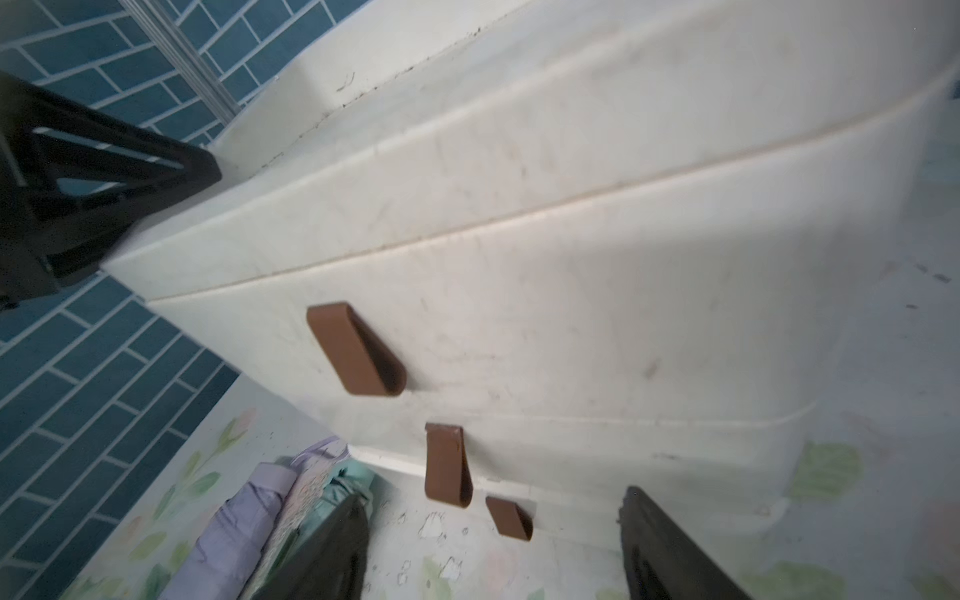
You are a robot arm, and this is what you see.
Q: What's the spacing between the jaw tips and the brown handle at 371,373? A rough figure will do. Spell it out.
A: Two inches.
